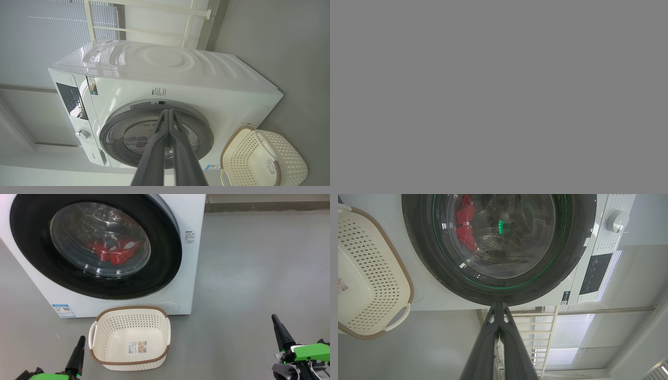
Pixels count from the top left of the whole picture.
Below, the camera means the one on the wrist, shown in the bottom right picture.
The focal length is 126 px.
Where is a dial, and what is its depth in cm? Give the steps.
Position in the image: (618, 220)
Edge pixels: (612, 232), (622, 211)
Span in pixels = sqrt((622 - 612)**2 + (232 - 211)**2) = 23 px
True span ~ 5.9 cm
Depth = focal length * true span / span in pixels = 126 * 5.9 / 23 = 32.3 cm
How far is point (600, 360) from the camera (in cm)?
226.1
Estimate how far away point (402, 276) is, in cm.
40.5
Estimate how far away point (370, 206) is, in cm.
34.1
